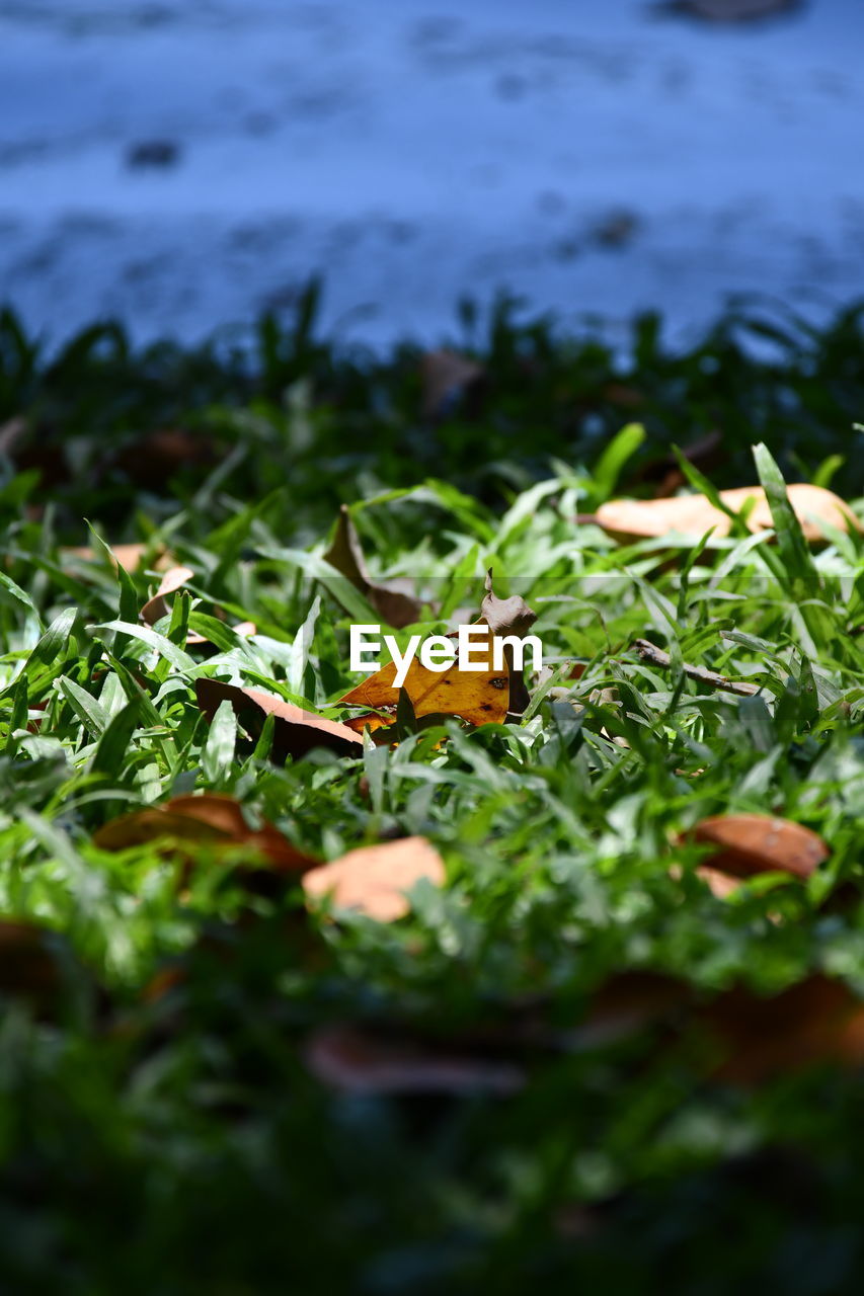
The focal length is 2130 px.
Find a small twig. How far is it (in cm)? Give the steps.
Position in the image: (693, 670)
Opposite edges: (633, 646), (757, 693)
Apparent size = √((757 − 633)² + (693 − 646)²) = 133 px
Actual size ≈ 4.5 cm
Depth = focal length × actual size ÷ apparent size = 2130 × 4.5 ÷ 133 = 72.1 cm
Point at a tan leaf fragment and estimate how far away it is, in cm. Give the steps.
Position in the image: (710, 516)
Opposite edges: (596, 518), (850, 510)
Apparent size = √((850 − 596)² + (518 − 510)²) = 254 px
Actual size ≈ 10.6 cm
Depth = focal length × actual size ÷ apparent size = 2130 × 10.6 ÷ 254 = 88.9 cm
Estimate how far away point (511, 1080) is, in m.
0.521
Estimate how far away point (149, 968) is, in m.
0.564
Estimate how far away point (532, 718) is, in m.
0.724
